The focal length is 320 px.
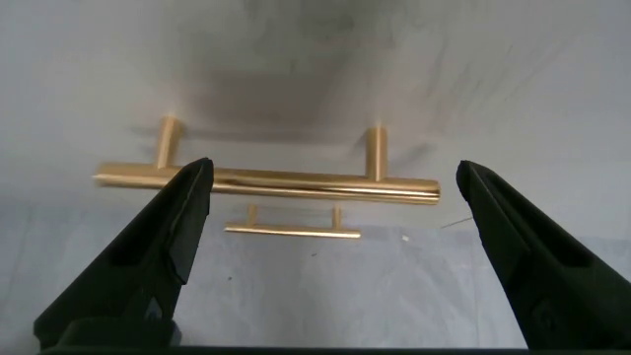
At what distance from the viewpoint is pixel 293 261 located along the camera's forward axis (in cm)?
51.5

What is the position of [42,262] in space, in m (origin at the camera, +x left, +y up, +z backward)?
(0.446, -0.140, -0.527)

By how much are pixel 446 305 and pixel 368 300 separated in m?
0.119

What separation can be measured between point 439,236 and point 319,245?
194 mm

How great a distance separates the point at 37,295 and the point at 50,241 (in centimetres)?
8.5

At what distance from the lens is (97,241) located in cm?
53.4

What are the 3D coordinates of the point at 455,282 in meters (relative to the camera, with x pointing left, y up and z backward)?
(-0.220, -0.164, -0.503)

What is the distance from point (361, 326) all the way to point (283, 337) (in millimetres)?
119

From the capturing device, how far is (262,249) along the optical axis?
1.706 feet

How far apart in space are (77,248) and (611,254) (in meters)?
0.865

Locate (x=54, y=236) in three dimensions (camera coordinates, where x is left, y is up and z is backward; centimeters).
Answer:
(43.5, -9.9, -53.8)

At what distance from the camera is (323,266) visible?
0.512 m

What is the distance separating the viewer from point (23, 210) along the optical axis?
1.801ft

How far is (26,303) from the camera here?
511mm

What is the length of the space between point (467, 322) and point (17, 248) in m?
0.736

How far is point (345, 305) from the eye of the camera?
49.8 centimetres

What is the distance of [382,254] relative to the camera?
1.688 feet

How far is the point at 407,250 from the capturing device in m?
0.516
